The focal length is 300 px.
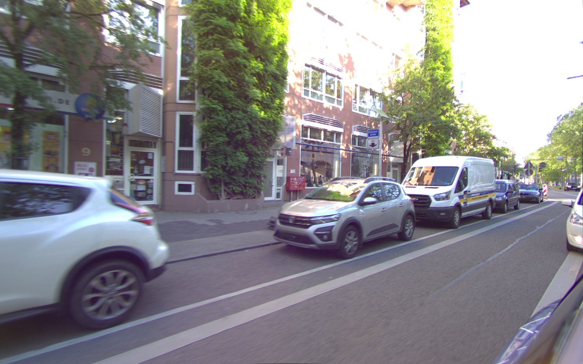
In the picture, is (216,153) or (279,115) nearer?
(216,153)

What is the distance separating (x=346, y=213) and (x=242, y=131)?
7.05 meters

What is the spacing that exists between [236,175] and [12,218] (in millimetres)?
9908

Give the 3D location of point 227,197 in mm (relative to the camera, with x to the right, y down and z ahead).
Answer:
(-2489, 752, 12436)

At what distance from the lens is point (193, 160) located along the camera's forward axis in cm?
1165

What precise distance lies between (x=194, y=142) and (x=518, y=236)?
1084 centimetres

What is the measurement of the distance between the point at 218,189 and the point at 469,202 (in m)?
9.20

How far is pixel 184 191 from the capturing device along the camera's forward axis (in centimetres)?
1408

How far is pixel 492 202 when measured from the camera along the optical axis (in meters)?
12.1

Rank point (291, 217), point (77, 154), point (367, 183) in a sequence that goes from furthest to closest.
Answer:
1. point (77, 154)
2. point (367, 183)
3. point (291, 217)

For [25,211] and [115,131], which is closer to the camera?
[25,211]

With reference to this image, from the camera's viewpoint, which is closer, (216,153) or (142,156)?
(216,153)

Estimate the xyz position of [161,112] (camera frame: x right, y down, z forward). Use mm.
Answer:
(-5032, -2553, 12043)

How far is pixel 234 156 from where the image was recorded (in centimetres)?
1192

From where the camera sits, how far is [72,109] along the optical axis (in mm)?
9003

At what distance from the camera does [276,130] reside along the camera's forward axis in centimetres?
1375

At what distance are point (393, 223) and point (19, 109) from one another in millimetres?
9381

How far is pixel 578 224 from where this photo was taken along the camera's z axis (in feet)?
20.8

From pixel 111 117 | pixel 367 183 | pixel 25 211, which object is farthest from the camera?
pixel 111 117

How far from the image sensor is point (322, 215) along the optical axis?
18.7ft

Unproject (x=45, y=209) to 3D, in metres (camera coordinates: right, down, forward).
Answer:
(-2.29, 0.28, 2.85)

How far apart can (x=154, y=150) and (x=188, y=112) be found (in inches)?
82.9

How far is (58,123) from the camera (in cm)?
1004
